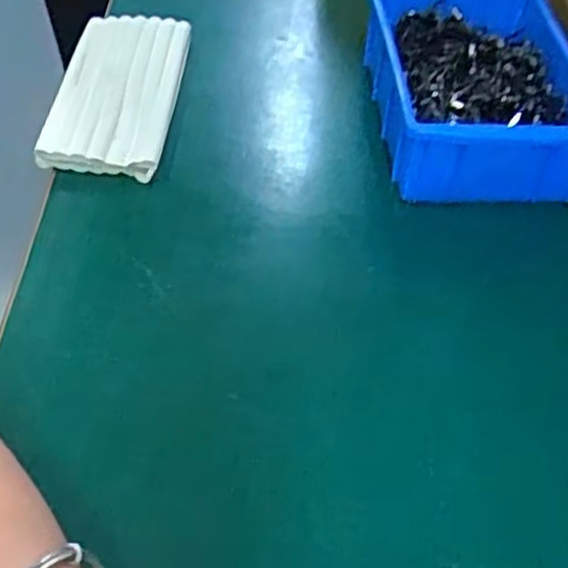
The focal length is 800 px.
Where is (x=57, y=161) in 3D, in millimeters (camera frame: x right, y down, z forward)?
(-145, -78, 522)

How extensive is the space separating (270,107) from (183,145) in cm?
8.0

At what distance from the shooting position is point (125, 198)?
1.703 ft

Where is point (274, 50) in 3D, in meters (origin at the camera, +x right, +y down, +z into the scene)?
(-0.008, -0.188, 0.654)

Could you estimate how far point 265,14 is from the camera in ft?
2.28

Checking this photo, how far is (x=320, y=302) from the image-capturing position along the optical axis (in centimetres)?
46.7

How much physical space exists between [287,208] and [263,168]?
0.04 metres

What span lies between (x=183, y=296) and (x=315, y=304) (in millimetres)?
76

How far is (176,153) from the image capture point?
54.7 cm

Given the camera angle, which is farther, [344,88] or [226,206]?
[344,88]

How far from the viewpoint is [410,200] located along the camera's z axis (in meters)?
0.53

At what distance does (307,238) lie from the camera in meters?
0.51

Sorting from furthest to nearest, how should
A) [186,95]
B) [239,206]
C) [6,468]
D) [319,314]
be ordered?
[186,95]
[239,206]
[319,314]
[6,468]

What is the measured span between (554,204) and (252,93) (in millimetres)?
235

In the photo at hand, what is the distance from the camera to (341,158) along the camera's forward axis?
22.02 inches

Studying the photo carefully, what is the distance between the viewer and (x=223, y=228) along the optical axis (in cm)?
50.1

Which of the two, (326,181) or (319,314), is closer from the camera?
(319,314)

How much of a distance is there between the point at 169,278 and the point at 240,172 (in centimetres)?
10.9

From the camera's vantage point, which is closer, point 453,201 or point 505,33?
point 453,201

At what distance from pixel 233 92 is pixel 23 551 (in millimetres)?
401

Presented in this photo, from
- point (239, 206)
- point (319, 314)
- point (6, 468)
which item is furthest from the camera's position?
point (239, 206)

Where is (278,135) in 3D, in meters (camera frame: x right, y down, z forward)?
(-0.004, -0.105, 0.573)

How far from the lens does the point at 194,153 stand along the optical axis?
1.800ft
